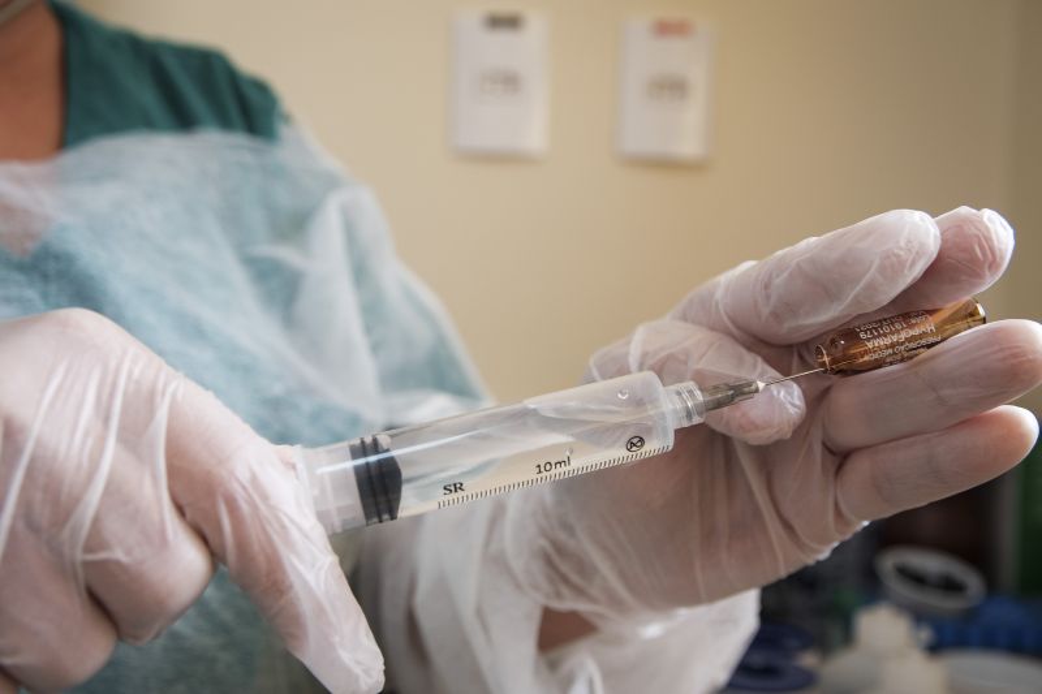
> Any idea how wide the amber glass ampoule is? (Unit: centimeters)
0.9 cm
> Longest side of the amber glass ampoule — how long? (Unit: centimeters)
3.6 cm
